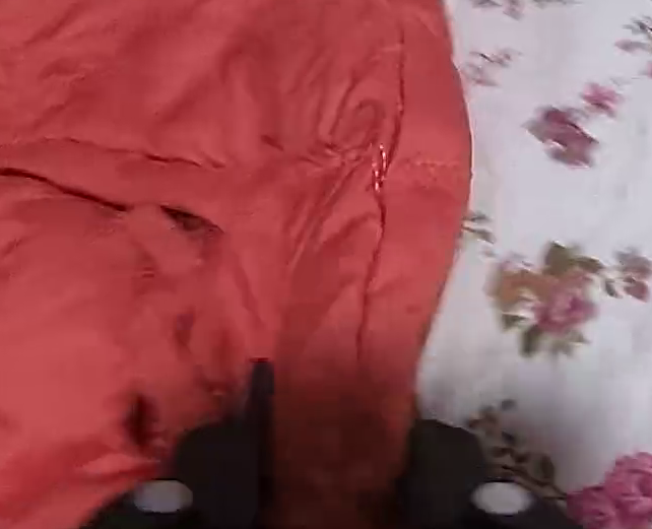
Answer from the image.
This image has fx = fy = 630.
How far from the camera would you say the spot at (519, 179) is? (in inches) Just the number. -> 6.1
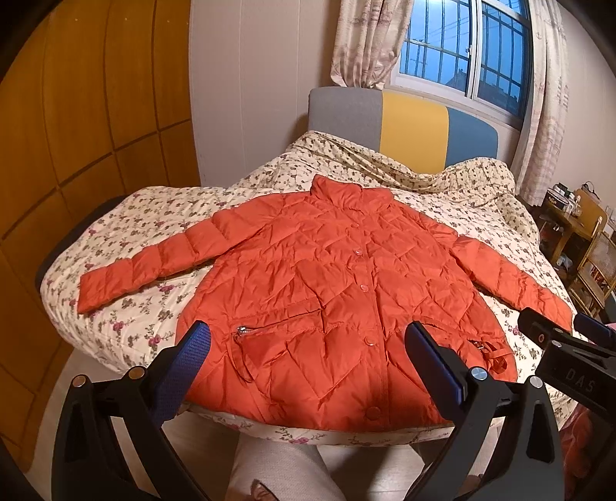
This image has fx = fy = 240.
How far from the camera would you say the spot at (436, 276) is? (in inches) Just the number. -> 16.2
